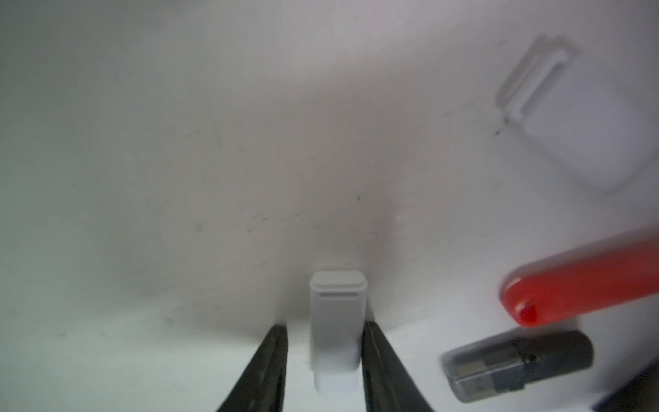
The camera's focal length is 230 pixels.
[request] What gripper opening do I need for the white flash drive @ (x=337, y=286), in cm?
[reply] 1.8 centimetres
